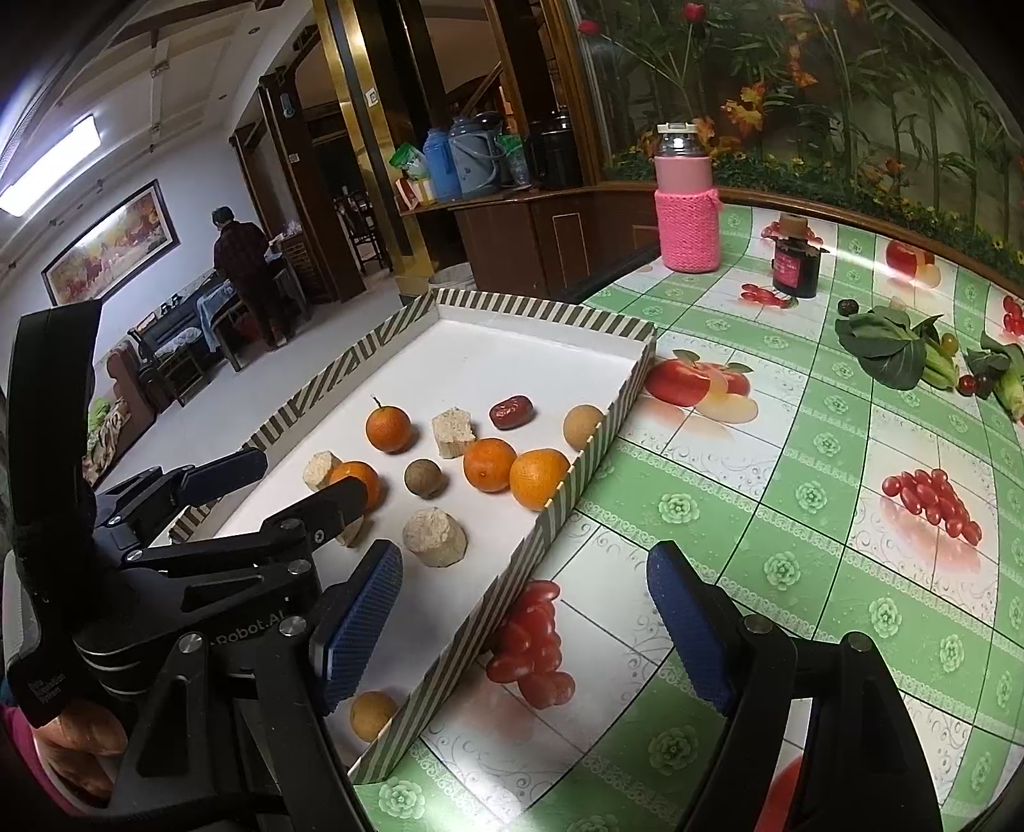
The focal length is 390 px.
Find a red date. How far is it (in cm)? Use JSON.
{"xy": [510, 414], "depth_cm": 25.5}
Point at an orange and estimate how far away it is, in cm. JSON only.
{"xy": [535, 475], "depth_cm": 19.7}
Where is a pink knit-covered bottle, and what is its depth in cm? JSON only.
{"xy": [688, 203], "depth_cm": 35.3}
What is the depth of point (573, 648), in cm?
15.6
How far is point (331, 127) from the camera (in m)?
3.013
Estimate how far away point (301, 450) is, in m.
0.278
